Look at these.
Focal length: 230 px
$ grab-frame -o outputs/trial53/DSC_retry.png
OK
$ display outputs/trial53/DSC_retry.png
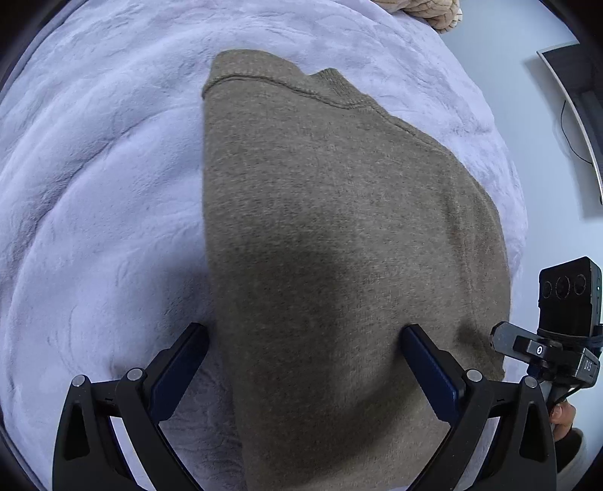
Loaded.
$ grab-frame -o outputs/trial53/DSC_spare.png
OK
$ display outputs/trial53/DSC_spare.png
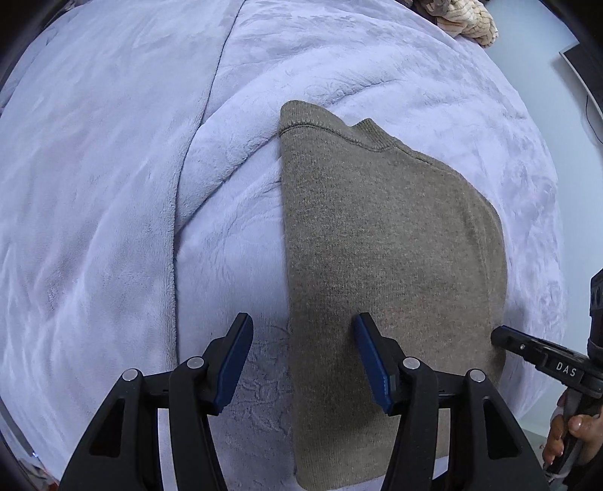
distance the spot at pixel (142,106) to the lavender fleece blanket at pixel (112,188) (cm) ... 7
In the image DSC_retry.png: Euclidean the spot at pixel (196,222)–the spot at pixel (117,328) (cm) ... 7
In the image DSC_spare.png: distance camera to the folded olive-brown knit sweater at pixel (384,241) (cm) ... 13
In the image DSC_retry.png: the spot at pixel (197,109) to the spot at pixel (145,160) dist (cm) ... 4
